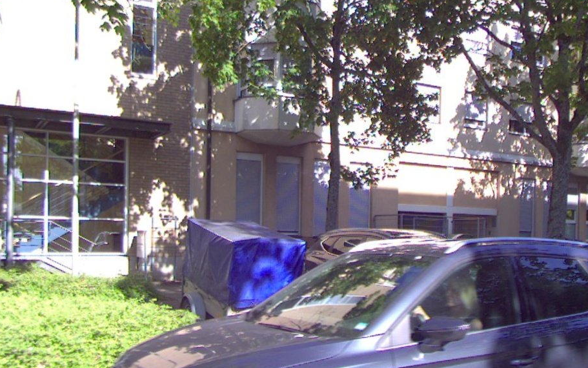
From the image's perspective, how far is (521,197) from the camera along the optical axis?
25.6m

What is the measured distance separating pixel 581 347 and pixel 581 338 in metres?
0.05

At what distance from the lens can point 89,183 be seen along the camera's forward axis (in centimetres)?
2007

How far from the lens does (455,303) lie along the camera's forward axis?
11.9 ft

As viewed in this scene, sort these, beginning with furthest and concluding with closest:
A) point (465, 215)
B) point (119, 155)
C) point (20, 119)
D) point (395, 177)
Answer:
point (465, 215)
point (395, 177)
point (119, 155)
point (20, 119)

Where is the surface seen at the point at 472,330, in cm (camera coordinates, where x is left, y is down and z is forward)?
(-101, 79, 352)

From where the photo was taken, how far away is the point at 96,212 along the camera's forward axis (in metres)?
17.4

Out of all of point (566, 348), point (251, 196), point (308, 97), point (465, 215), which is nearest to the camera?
point (566, 348)

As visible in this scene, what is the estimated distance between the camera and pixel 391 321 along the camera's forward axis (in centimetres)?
364

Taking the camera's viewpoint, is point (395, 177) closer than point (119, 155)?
No

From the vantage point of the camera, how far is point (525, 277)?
166 inches

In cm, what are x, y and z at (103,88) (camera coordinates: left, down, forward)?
(515, -247, 1761)

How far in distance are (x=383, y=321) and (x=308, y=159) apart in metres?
17.0

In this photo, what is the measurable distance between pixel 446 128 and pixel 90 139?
1249 centimetres

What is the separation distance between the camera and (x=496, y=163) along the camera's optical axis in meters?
24.8

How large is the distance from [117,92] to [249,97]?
3.68 metres

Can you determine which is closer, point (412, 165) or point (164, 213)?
point (164, 213)

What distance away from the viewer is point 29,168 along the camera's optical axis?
1929 cm

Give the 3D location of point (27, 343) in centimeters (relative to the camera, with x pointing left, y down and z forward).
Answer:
(234, 135, 553)

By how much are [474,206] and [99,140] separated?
1376 cm

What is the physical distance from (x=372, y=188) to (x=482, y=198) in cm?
541

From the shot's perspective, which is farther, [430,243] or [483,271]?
[430,243]

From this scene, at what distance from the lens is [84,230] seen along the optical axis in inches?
783
